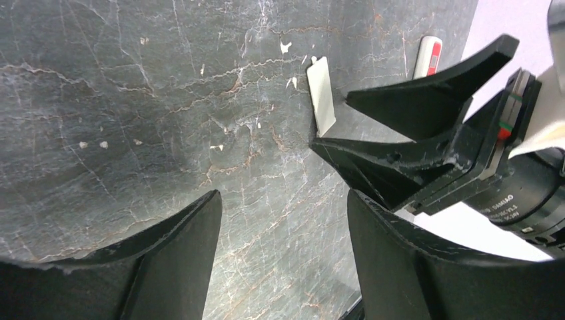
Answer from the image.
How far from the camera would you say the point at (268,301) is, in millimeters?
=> Roughly 257 millimeters.
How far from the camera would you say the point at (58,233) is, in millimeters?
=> Roughly 112 millimeters.
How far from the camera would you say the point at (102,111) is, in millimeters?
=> Roughly 111 millimeters.
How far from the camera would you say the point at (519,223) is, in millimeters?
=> Roughly 169 millimeters.
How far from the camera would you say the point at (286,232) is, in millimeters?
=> Roughly 247 millimeters.
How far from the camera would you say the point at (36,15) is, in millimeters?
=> Roughly 90 millimeters.
